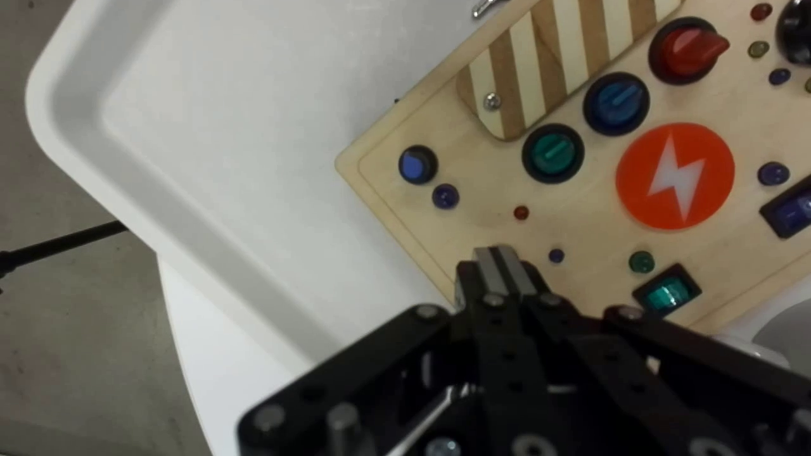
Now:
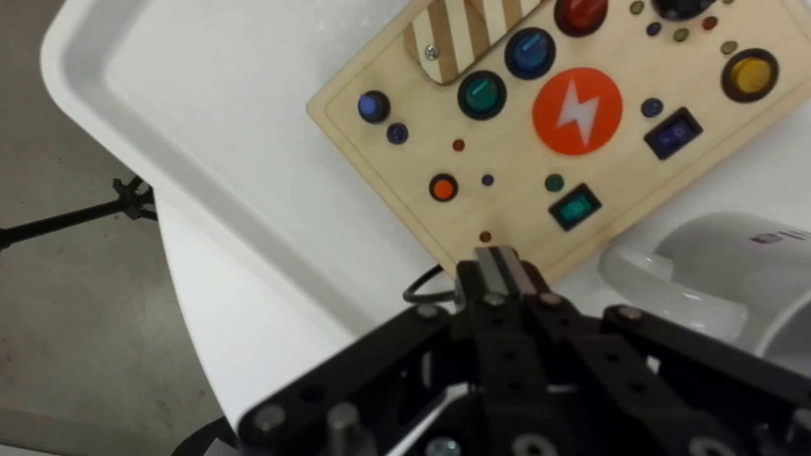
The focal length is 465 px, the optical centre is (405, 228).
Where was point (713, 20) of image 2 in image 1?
out of view
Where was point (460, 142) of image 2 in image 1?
[523, 209]
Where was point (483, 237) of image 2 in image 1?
hidden
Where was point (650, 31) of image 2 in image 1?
[774, 80]
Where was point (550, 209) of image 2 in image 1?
[634, 293]
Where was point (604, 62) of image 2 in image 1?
[712, 116]
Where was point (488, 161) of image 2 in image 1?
[558, 233]
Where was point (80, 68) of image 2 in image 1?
[73, 108]
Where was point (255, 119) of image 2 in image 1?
[273, 167]
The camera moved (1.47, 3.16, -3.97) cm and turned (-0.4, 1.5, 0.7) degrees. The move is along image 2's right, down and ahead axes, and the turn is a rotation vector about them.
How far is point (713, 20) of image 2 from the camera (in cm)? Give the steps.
Same point in image 1: out of view, so can't triangulate
Depth ≈ 19.3 cm
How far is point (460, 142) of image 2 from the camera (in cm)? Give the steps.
Same point in image 1: (523, 209)
Lens distortion: small
Without the rotation = (523, 209) rotated by (0.4, -1.5, -0.7) degrees = (510, 205)
Disparity in y = 205 - 142 = 63 px
Pixels from centre = 205 - 228 = -23 px
Depth = (focal length · move down - pixels from centre · move ahead) / disparity = (465 · 3.16 - (-23) · (-3.97)) / 63 = (1469.4 - 91.31) / 63 = 1378.09 / 63 = 21.9 cm
